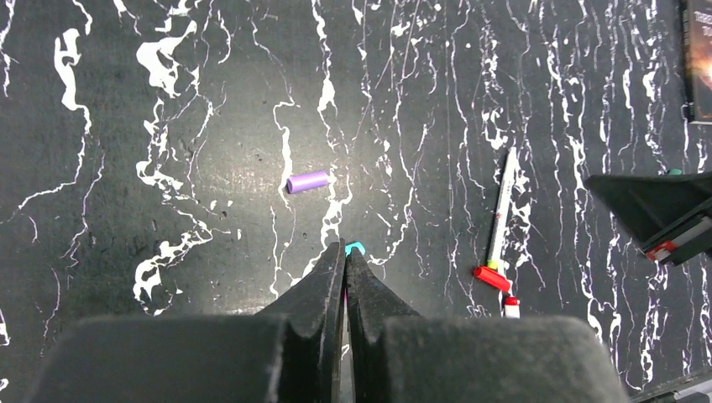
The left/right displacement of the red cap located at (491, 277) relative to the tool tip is six inches to the right.
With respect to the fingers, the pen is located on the right.
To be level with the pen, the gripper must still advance six inches.
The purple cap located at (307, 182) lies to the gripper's left.
